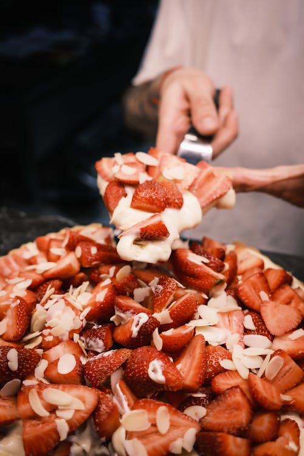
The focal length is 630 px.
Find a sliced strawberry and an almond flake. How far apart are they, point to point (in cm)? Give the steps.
Sliced strawberry: pixel (151, 372), depth: about 34.3 cm
Almond flake: pixel (135, 420), depth: about 33.4 cm
Difference in the image plane: about 2.5 cm
Depth difference = 34.3 - 33.4 = 0.9 cm
Distance = sqrt(difference in the image plane^2 + depth difference^2) = sqrt(2.5^2 + 0.9^2) = 2.7 cm
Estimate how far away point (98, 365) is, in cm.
35.7
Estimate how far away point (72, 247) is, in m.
0.46
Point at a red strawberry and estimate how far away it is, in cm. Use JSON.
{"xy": [193, 364], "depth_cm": 35.5}
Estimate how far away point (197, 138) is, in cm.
46.4
